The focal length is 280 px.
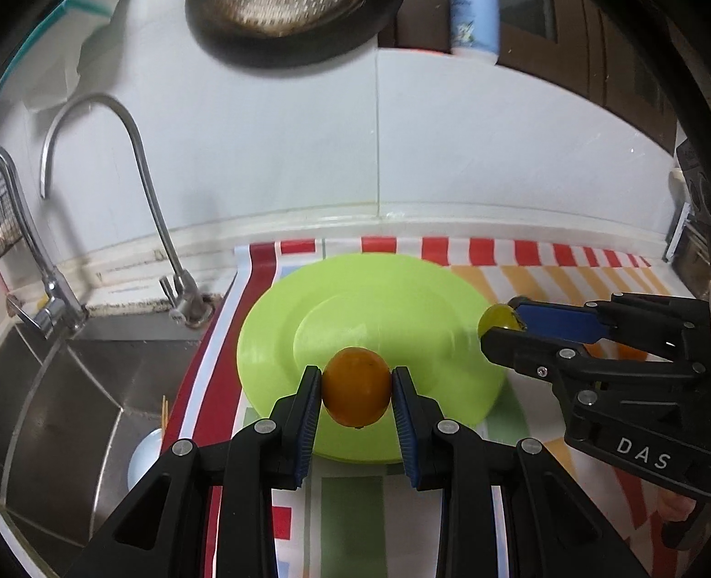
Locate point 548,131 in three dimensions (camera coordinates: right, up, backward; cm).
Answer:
(24.4, 20.6, -25.4)

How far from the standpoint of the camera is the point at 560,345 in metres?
0.083

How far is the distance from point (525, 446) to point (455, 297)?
0.656 feet

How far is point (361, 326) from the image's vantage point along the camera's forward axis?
0.239 metres

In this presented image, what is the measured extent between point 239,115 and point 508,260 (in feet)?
1.194

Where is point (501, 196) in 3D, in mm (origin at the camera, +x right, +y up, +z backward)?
(188, 122, -315)

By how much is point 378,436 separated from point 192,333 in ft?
0.747

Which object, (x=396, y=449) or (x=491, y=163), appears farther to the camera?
(x=491, y=163)

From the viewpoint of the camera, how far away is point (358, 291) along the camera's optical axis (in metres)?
0.276

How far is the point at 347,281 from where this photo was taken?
0.926 feet

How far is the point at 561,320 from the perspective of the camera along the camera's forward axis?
115 mm

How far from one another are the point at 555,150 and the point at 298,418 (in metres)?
0.408

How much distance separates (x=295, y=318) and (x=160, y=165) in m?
0.260

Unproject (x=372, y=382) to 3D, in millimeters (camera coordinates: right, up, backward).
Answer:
(7, -36, -103)

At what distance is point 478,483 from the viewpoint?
49 mm

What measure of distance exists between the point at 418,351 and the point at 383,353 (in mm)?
28

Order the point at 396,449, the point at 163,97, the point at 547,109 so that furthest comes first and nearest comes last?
the point at 547,109 → the point at 163,97 → the point at 396,449

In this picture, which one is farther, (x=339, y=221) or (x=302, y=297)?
(x=339, y=221)

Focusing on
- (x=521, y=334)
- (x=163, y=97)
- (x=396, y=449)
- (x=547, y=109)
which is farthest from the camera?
(x=547, y=109)

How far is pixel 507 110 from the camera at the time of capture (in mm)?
244

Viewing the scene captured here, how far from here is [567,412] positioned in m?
0.065

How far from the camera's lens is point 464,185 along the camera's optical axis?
307 millimetres

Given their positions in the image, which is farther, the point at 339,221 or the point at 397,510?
the point at 339,221
